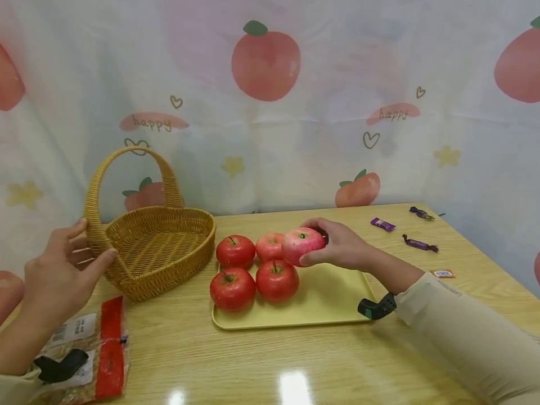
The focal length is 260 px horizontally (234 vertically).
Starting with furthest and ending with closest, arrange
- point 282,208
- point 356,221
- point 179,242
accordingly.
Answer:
point 282,208 → point 356,221 → point 179,242

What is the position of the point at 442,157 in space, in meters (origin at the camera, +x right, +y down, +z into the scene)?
(0.478, -0.138, 0.716)

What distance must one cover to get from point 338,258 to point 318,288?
0.142 meters

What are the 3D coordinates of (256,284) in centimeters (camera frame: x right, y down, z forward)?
(-2.5, 16.9, 48.4)

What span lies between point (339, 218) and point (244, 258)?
1.073 ft

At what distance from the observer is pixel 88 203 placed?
388 millimetres

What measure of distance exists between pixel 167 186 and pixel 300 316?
429 millimetres

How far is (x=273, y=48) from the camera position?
1.797ft

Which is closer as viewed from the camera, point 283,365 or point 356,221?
point 283,365

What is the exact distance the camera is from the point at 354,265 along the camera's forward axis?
1.341 ft

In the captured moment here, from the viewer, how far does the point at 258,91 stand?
23.06 inches

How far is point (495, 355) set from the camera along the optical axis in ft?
1.003

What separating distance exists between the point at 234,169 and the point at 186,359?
18.06 inches

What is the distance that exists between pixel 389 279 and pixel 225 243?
31.9 cm

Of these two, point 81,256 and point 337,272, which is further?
point 337,272

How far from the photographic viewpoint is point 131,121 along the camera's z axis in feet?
1.977

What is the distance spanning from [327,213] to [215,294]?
1.434 ft

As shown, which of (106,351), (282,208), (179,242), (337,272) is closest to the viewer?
(106,351)

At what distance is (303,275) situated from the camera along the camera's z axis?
542 millimetres

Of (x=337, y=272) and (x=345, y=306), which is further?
(x=337, y=272)

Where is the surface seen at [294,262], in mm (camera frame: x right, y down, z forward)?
(43, 116, 457)

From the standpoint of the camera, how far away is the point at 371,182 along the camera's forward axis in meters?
0.778

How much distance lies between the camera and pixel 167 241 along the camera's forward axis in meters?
0.651
